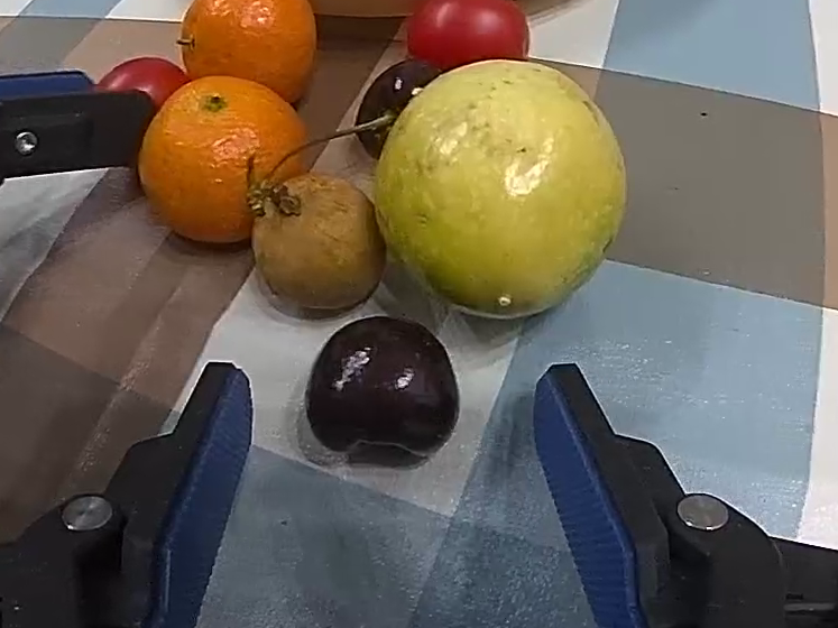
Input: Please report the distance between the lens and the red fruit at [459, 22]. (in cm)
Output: 17.0 centimeters
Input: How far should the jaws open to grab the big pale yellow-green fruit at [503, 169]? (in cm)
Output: 4.4 centimeters
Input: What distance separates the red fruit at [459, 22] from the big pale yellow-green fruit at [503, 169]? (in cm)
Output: 7.2 centimeters
